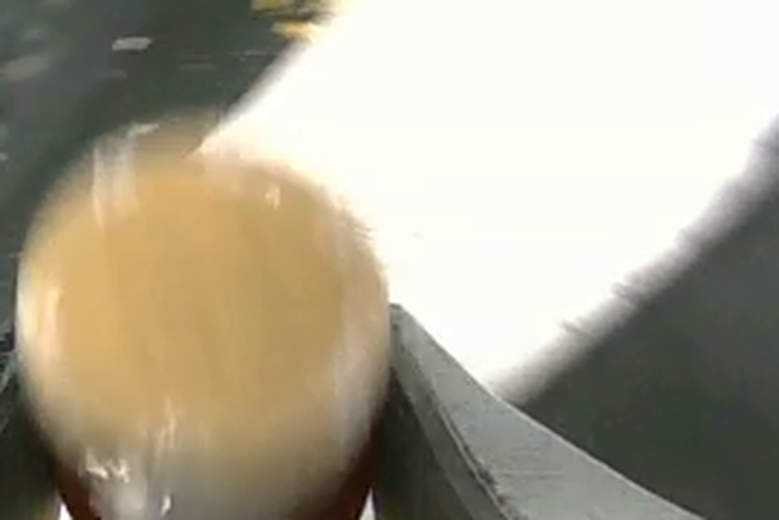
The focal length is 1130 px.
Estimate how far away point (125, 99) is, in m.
0.190
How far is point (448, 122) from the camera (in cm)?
20.0
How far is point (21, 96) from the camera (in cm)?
18.6
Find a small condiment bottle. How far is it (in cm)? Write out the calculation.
Pixel: (197, 333)
Opposite edges: (27, 395), (382, 395)
Size in pixels = 382 − 27 = 355 px
Real size ≈ 3.5 cm
Distance = focal length × real size / size in pixels = 1130 × 3.5 / 355 = 11.1 cm
